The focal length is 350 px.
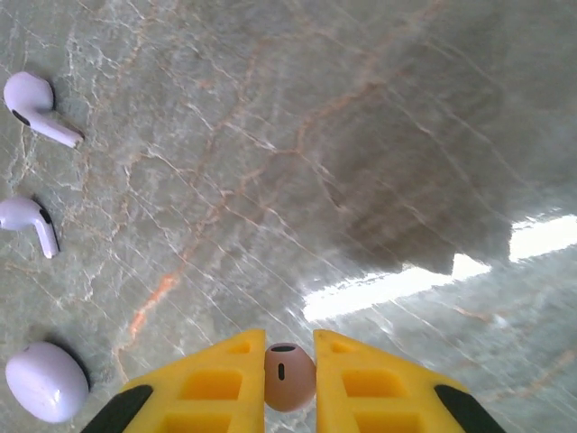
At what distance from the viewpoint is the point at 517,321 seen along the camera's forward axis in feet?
0.35

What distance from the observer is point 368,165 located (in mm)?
105

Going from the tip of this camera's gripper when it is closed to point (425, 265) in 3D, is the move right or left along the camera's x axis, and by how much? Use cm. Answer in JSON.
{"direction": "right", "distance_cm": 4.1}

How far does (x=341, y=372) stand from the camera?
2.69 inches

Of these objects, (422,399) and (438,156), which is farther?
(438,156)

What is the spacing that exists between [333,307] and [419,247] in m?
0.04

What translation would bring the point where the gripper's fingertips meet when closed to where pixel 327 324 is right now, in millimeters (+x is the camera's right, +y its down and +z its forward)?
(13, 6, 38)

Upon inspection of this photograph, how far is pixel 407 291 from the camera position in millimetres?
115

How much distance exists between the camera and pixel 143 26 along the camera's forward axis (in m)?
0.12

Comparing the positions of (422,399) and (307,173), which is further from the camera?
(307,173)

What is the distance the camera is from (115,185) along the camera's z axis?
5.70 inches

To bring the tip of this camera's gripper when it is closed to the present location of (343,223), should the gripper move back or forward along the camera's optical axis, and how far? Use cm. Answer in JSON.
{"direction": "forward", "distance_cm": 2.1}

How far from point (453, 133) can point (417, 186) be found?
1.7 cm

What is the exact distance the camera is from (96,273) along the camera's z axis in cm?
16.9

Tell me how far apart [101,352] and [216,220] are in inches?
4.80

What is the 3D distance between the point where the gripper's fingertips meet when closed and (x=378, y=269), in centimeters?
4.0

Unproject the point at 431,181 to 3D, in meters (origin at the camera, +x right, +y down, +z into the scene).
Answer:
(0.040, -0.009, 0.101)

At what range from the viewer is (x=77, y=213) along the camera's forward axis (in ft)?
0.52

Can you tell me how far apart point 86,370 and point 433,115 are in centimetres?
22.7

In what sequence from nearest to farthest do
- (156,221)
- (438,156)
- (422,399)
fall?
(422,399)
(438,156)
(156,221)

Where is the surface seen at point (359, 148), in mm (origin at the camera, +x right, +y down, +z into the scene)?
(20, -19, 105)

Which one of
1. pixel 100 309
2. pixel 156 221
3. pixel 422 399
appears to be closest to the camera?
pixel 422 399

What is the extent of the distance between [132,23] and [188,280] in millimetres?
98

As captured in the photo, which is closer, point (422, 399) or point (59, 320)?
point (422, 399)

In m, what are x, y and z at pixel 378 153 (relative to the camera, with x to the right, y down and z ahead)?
(0.025, -0.017, 0.103)

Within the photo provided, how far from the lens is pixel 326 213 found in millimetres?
116
